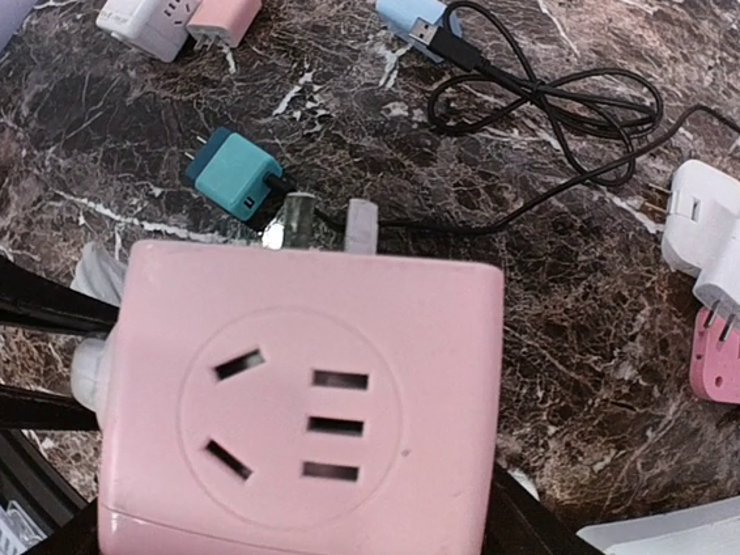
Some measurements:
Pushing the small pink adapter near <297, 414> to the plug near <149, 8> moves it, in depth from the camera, farther
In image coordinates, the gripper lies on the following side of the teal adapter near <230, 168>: right.
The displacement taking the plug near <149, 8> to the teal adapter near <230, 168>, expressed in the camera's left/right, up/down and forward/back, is 0.070 m right, 0.126 m down and 0.020 m back.
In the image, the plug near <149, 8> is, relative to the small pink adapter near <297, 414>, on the left.
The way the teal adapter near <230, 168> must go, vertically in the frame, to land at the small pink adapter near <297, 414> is down.
